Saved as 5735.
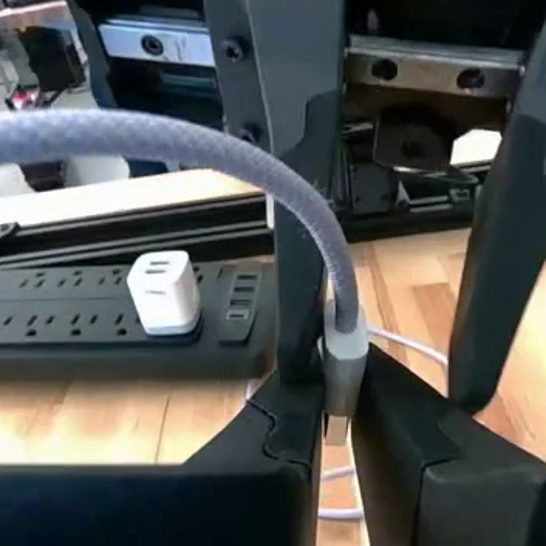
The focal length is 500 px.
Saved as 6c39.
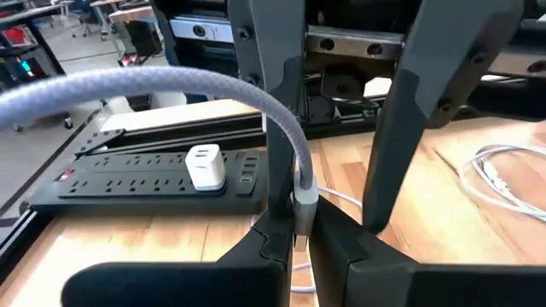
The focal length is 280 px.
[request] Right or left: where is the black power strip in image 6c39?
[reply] Left
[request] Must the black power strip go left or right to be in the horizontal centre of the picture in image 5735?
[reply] Right
